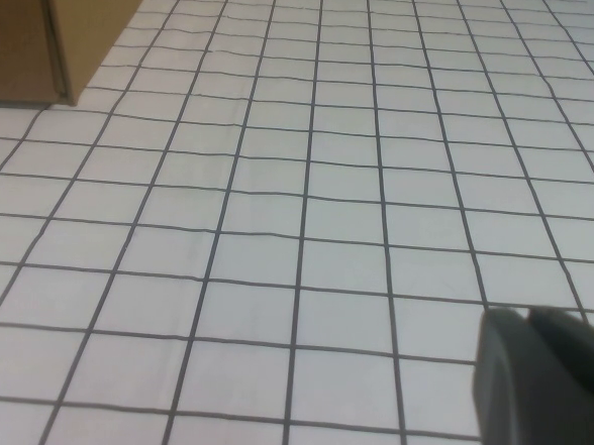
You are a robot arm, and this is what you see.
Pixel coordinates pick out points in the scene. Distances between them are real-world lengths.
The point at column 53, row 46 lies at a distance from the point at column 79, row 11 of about 1.8 inches.
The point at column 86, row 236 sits 13.3 inches from the camera.
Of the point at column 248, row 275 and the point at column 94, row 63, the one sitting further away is the point at column 94, row 63.
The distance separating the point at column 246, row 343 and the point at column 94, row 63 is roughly 11.9 inches.
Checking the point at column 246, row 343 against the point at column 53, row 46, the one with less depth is the point at column 246, row 343.
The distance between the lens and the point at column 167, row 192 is 14.7 inches.
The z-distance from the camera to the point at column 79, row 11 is 17.4 inches.
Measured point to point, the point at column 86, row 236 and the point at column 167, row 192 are 2.3 inches apart.
